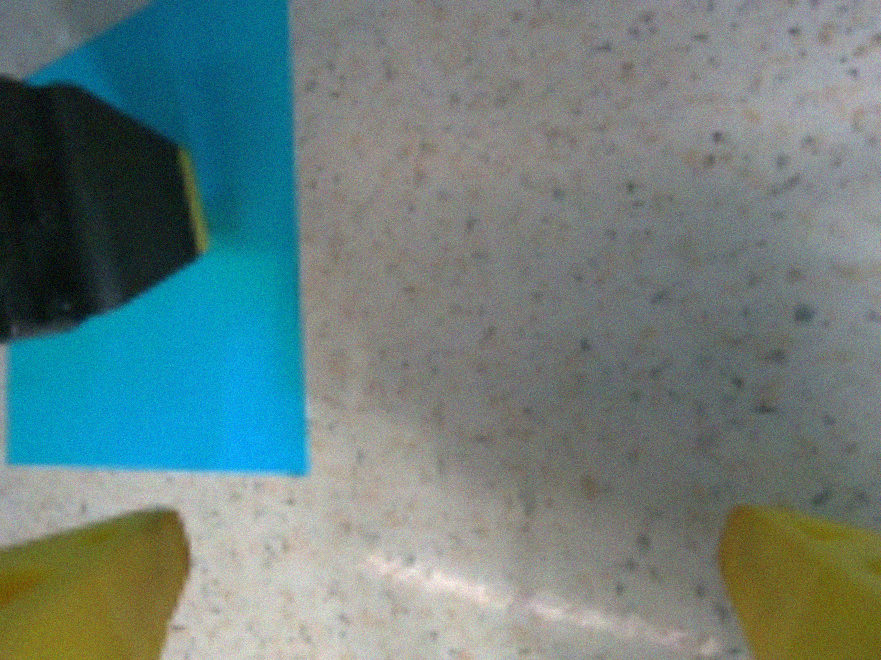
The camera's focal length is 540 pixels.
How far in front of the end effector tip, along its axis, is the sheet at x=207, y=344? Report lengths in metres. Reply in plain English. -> 0.109 meters more.
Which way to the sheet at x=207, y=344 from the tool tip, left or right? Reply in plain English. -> Left for the sheet at x=207, y=344.
